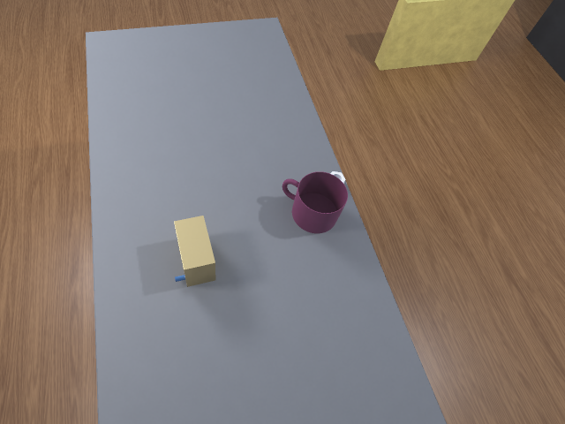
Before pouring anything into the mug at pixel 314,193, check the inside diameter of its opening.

3.6 in

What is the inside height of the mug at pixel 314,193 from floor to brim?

2.8 in

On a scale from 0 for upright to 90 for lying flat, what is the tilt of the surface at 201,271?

0 deg

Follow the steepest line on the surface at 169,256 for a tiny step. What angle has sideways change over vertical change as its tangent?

90 deg

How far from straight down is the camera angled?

32 deg

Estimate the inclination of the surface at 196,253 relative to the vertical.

90 deg

